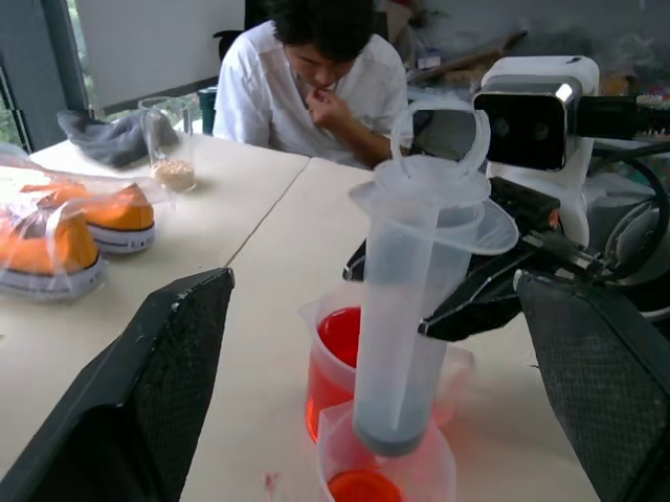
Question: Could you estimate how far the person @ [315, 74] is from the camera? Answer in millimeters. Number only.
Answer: 877

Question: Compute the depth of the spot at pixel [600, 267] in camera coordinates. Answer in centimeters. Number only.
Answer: 15.3

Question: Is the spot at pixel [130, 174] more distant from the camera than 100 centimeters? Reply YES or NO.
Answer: NO

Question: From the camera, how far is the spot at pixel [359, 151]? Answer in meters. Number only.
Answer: 1.006

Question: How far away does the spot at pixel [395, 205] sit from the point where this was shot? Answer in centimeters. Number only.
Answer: 13.4

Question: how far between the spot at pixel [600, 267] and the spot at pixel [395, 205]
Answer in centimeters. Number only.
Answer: 8.5

